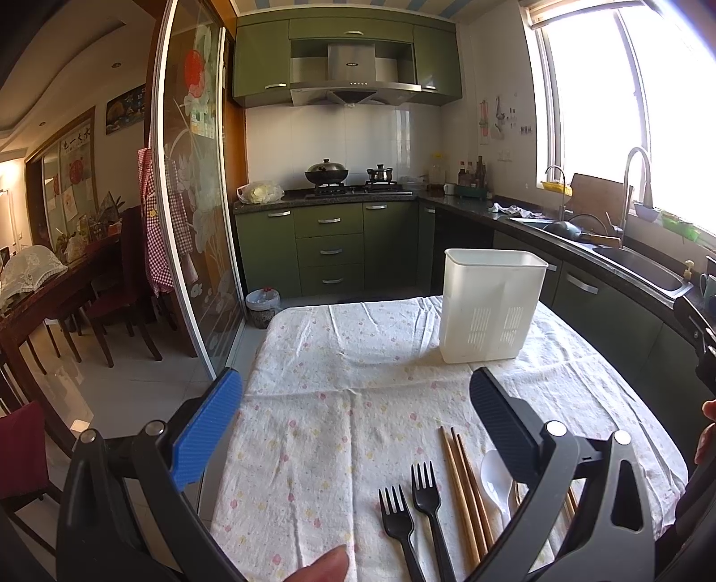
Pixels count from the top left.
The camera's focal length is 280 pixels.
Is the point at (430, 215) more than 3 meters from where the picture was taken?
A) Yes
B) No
B

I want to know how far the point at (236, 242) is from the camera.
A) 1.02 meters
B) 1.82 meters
B

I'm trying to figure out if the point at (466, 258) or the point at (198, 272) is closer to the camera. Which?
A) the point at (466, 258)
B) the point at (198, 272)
A

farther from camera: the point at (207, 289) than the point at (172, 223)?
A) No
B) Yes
B

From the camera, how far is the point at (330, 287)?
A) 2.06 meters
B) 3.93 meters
A

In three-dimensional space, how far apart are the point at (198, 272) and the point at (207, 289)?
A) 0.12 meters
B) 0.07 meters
A

